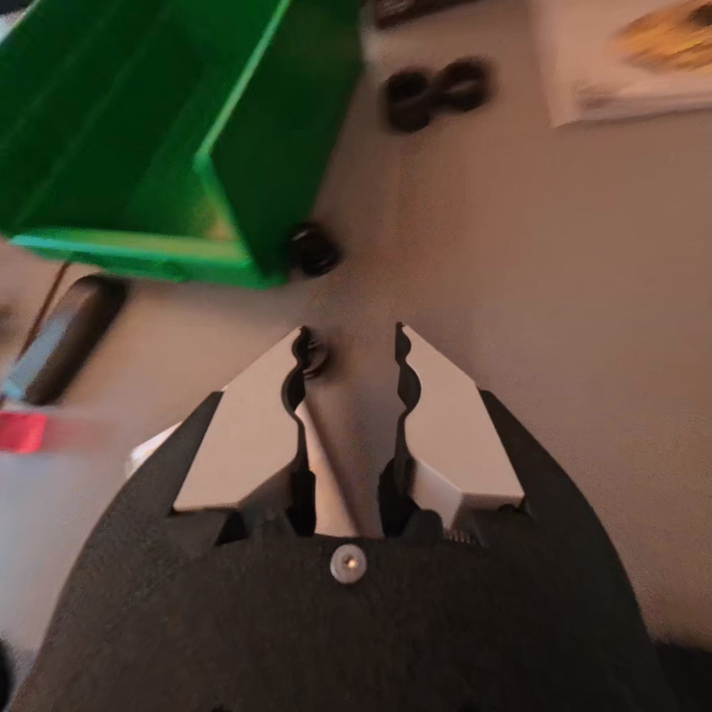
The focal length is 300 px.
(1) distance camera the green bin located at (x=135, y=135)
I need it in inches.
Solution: Looks like 10.9 inches.
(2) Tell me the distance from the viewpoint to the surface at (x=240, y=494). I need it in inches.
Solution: Depth: 2.5 inches.
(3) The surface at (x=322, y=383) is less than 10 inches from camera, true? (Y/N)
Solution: Y.
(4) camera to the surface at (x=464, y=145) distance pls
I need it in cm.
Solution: 22.8 centimetres.
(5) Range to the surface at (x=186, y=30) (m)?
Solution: 0.306 metres, roughly.
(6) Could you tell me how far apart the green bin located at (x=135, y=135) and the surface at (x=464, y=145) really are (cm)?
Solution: Roughly 29.4 centimetres in a straight line.
